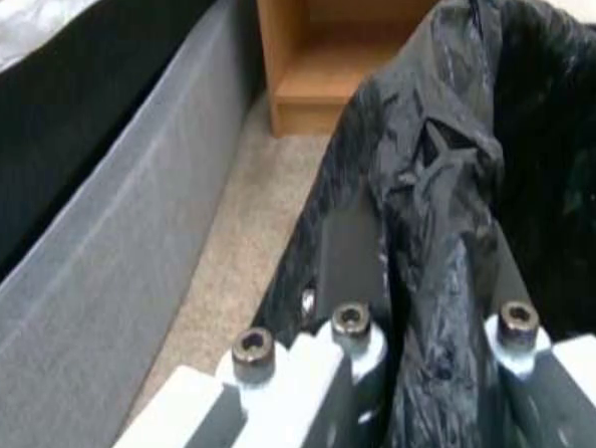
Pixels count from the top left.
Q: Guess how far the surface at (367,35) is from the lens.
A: Close to 1.056 metres.
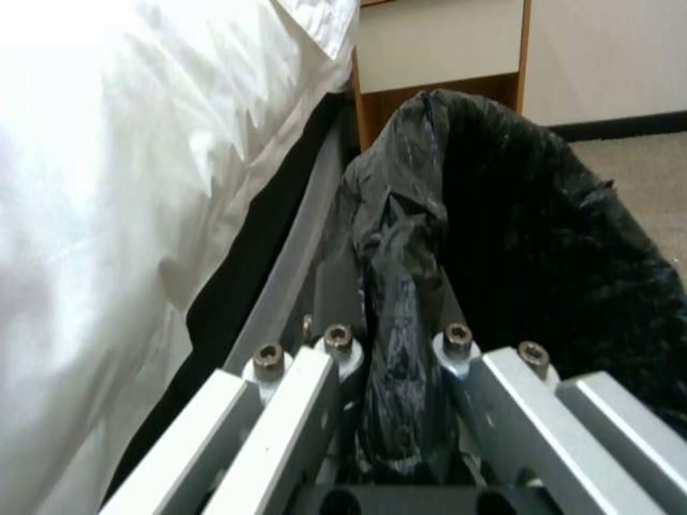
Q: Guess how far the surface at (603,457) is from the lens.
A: Close to 0.062 metres.
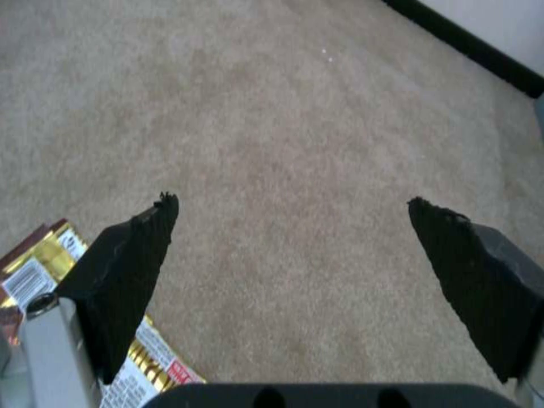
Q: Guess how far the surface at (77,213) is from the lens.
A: Close to 0.278 metres.
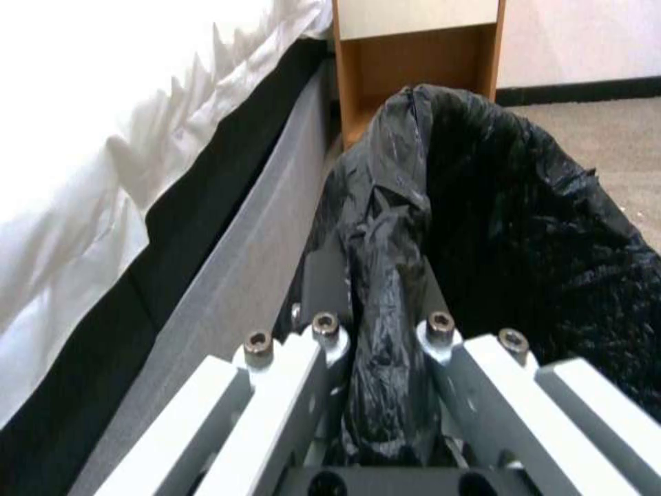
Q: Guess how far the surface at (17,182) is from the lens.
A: Close to 0.186 metres.
